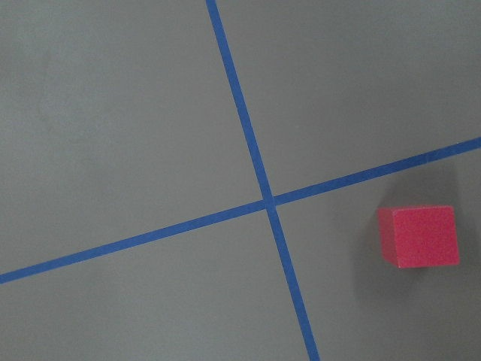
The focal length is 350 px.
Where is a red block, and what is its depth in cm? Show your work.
Location: (418, 233)
Edge pixels: (381, 238), (455, 234)
Apparent size = sqrt((455 - 381)**2 + (238 - 234)**2) = 74 px
Physical size ~ 6.2 cm
Depth = focal length * physical size / apparent size = 350 * 6.2 / 74 = 29.3 cm
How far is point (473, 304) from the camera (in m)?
0.335
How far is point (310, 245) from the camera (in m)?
0.354
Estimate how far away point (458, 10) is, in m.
0.341
